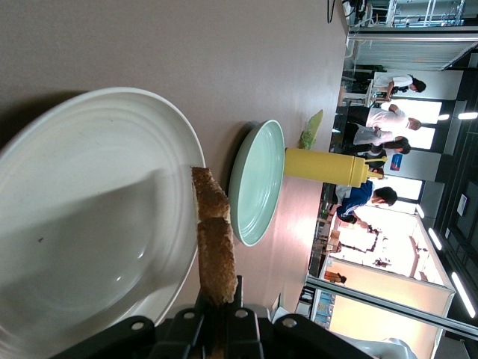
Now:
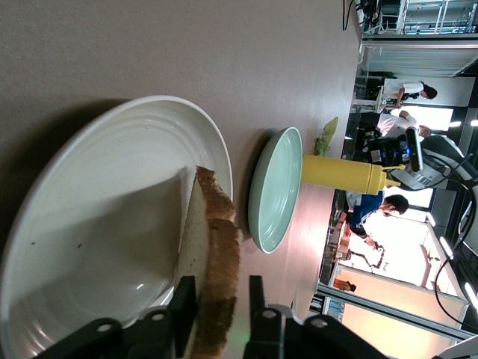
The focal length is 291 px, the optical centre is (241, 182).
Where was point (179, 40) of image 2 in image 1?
[146, 31]
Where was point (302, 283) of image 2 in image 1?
[290, 276]
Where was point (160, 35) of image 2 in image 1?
[124, 26]
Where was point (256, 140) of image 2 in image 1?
[235, 133]
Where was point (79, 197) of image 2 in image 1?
[37, 190]
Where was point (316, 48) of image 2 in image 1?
[298, 41]
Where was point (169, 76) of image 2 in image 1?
[136, 68]
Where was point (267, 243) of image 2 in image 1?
[249, 236]
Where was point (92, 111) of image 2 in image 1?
[50, 103]
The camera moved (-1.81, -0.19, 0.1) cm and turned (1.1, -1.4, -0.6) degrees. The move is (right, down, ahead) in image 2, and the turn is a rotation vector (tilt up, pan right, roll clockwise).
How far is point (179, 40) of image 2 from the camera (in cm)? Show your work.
In image 1: (146, 31)
Lens distortion: small
Corrected for the turn = (146, 31) rotated by (-1.1, 1.4, 0.6) degrees = (156, 38)
Disparity in x = 156 - 179 = -23 px
Pixels from centre = 156 - 241 = -85 px
Depth = (focal length * move right - pixels from centre * move ahead) / disparity = (291 * (-1.81) - (-85) * 0.1) / (-23) = (-526.71 - (-8.5)) / (-23) = -518.21 / (-23) = 22.5 cm
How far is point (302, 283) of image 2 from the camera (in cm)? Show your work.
In image 1: (290, 276)
Lens distortion: small
Corrected for the turn = (290, 276) rotated by (-1.1, 1.4, 0.6) degrees = (297, 283)
Disparity in x = 297 - 302 = -5 px, too small to triangulate
Estimated depth: about 101.2 cm
